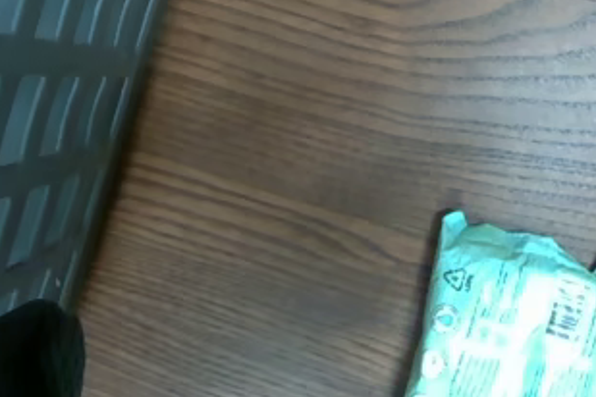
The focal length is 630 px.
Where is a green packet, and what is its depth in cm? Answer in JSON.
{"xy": [519, 311], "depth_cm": 25.8}
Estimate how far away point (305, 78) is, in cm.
28.7
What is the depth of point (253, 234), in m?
0.29
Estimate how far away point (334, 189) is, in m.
0.29
